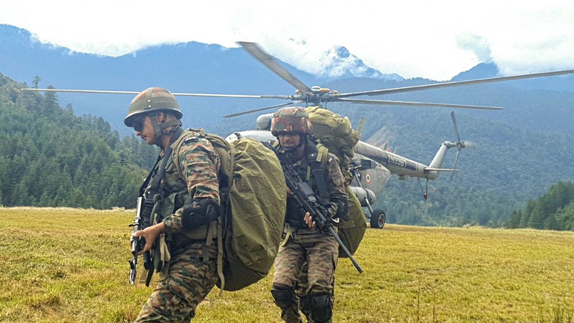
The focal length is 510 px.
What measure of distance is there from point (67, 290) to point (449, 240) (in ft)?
46.7

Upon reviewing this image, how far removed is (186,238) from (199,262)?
198mm

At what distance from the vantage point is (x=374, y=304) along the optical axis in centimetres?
746

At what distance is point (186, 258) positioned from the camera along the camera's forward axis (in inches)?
149

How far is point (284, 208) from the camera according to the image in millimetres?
4407

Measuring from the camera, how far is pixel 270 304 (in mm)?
7346

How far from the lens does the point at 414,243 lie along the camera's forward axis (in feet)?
52.6

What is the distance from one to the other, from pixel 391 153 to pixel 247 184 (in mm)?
17522

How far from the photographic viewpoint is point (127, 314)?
19.7 feet

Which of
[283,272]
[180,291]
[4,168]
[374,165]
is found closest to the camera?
[180,291]

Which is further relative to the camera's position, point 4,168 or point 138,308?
point 4,168

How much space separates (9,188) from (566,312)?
226ft

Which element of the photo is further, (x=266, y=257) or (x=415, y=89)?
(x=415, y=89)

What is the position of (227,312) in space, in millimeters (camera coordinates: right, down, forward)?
(-770, 1958, 6681)

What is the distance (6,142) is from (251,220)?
3397 inches

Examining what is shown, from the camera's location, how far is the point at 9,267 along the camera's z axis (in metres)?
8.28

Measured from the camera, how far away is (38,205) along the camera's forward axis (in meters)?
61.2

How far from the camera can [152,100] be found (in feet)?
13.9

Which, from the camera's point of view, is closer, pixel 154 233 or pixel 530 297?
pixel 154 233

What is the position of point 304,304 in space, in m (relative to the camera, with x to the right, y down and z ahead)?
(0.18, 1.47, 5.28)

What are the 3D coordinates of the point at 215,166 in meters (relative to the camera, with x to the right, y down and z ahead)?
(-0.55, 0.04, 3.97)

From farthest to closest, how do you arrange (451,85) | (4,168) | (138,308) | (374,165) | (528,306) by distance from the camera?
(4,168) > (374,165) > (451,85) > (528,306) > (138,308)

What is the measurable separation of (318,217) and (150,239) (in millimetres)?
2351
